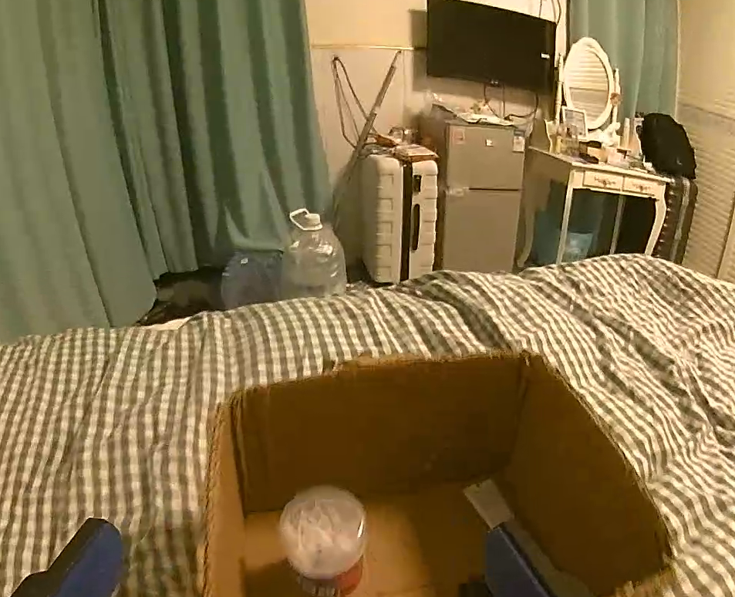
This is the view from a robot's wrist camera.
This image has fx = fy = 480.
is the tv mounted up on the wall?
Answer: Yes, it's on the wall.
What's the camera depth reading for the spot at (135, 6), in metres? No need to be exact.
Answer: roughly 1.8 m
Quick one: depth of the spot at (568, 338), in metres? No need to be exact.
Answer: roughly 0.6 m
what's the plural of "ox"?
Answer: The plural of "ox" is "oxen".
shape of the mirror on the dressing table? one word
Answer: Oval
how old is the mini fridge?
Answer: Can't tell the fridge's age from a photo.
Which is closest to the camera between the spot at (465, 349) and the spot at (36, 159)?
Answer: the spot at (465, 349)
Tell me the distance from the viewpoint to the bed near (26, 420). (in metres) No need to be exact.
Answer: roughly 0.5 m
